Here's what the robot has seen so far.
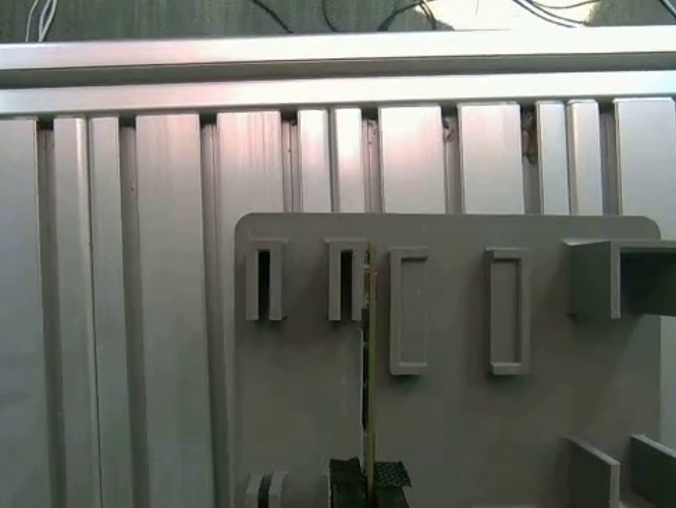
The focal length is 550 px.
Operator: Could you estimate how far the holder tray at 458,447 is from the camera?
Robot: About 26.1 centimeters.
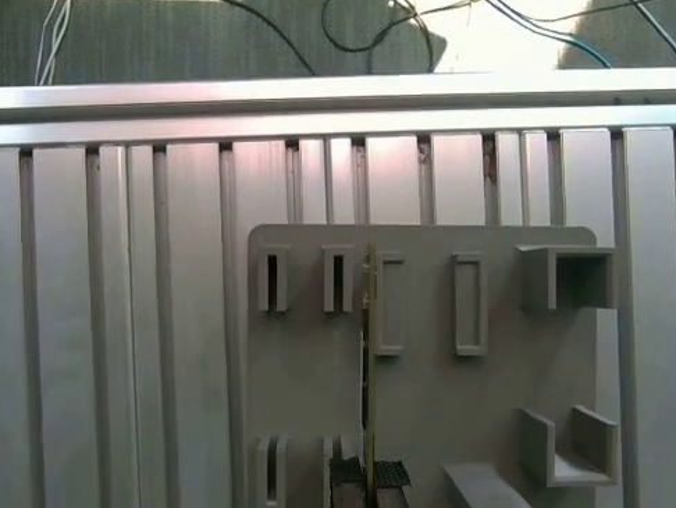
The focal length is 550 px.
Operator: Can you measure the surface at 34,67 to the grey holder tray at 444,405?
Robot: About 119.3 centimeters.
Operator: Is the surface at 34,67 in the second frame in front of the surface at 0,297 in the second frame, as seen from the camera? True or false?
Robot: False.
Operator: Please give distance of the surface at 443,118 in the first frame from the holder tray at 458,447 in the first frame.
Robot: About 16.1 centimeters.
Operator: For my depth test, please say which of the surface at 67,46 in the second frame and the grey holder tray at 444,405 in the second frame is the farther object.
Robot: The surface at 67,46 in the second frame.
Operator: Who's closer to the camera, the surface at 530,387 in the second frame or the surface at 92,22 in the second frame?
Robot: The surface at 530,387 in the second frame.
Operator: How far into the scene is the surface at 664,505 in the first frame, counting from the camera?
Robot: About 23.9 centimeters.
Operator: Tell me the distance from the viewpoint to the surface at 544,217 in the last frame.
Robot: About 33.5 centimeters.
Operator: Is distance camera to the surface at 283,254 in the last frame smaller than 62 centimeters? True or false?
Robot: True.
